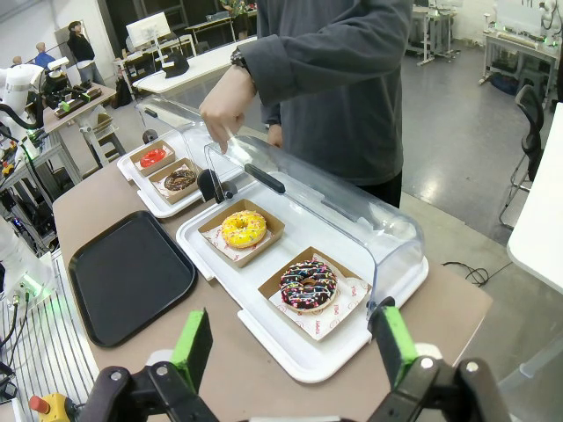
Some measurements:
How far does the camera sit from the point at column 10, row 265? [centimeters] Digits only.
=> 69
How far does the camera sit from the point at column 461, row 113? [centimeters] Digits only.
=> 267
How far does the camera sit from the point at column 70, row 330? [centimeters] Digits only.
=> 69
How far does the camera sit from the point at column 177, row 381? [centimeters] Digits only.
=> 9
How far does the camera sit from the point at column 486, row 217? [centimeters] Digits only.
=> 170
